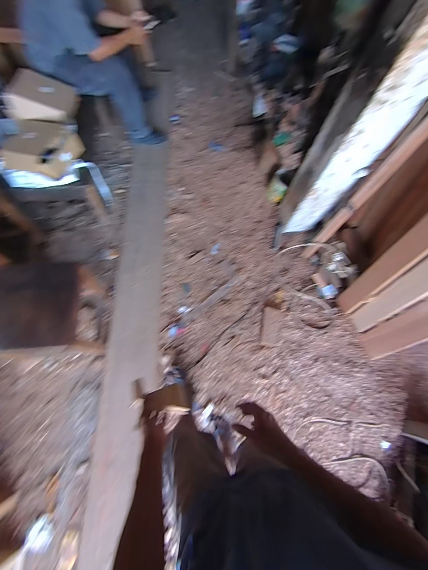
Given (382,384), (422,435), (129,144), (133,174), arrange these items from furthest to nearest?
1. (129,144)
2. (133,174)
3. (382,384)
4. (422,435)

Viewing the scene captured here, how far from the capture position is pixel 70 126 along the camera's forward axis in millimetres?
1240

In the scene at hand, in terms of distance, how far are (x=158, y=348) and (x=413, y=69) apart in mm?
1613

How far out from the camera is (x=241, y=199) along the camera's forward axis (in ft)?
5.405

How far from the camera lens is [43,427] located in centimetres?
119.6

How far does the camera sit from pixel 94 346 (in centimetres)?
125.1

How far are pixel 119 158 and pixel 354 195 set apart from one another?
181.2 centimetres

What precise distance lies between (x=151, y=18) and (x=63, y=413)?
2.560 meters

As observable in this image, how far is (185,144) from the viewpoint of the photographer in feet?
6.366

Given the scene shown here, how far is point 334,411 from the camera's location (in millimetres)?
1219

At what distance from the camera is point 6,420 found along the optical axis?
1.168 m

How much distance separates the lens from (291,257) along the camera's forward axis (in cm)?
159.2

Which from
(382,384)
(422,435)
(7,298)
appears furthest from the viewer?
(382,384)

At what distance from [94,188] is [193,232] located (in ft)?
2.184

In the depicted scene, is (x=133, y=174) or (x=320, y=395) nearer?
(x=320, y=395)

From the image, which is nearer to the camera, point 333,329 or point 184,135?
point 333,329

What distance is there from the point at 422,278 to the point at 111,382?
62.72 inches

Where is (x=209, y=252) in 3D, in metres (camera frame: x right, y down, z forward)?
(-0.033, -0.229, 1.564)

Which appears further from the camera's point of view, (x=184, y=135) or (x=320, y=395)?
(x=184, y=135)

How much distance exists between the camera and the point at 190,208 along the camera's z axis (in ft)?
5.320

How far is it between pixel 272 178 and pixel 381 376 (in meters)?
1.467

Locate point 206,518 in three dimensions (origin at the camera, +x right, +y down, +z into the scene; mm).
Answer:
(-16, 486, 465)

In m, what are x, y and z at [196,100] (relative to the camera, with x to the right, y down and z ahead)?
(-0.166, -1.805, 2.182)
